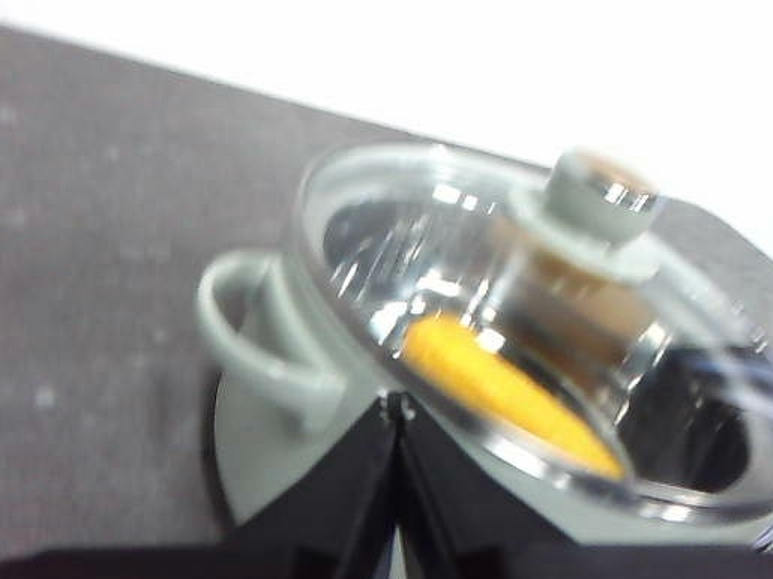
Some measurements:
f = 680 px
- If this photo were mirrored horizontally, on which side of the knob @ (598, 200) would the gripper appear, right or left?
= right
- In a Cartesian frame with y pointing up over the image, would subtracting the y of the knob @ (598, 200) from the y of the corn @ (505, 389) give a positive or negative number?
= negative
